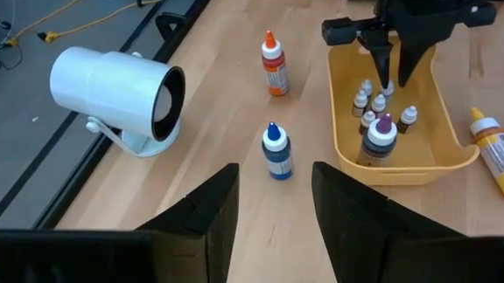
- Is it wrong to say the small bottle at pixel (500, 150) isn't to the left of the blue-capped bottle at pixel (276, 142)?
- no
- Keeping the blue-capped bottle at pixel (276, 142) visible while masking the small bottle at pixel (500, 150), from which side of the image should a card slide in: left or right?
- right
